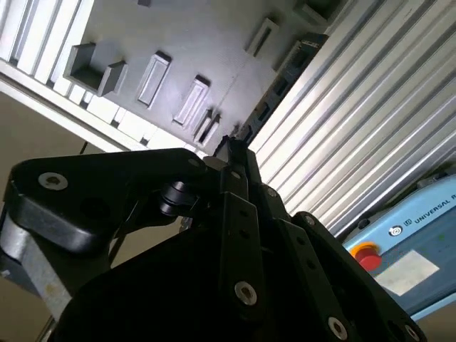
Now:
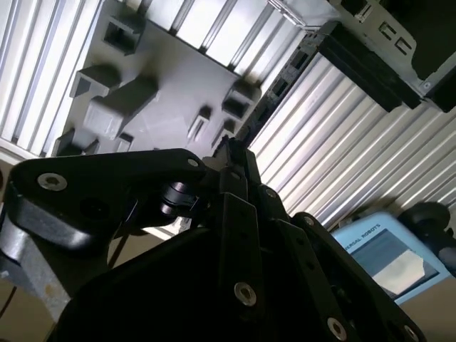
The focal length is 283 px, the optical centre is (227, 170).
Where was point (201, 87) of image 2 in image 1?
out of view
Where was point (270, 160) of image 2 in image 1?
[342, 97]
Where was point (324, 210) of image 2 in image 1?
[398, 167]
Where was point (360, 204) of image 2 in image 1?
[444, 160]
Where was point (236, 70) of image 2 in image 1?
out of view
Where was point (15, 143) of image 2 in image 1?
[14, 65]
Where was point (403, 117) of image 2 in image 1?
out of view
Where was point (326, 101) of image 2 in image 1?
[427, 13]
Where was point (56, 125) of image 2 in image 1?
[71, 39]
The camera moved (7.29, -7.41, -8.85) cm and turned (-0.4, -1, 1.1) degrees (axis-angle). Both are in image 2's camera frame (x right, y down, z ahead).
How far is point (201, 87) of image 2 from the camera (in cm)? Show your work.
Match in image 1: out of view, so can't triangulate
Estimated depth ≈ 35.1 cm
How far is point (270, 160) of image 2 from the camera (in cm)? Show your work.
Match in image 1: (342, 97)
Lens distortion: small
Without the rotation = (342, 97) rotated by (0.4, 1, -1.1) degrees = (347, 92)
Parallax in x = 347 - 270 = 77 px
Pixels from centre = 347 - 227 = 120 px
Depth = (focal length × move right - pixels from centre × move ahead) / parallax = (283 × 7.29 - 120 × (-8.85)) / 77 = (2063.07 - (-1062)) / 77 = 3125.07 / 77 = 40.6 cm
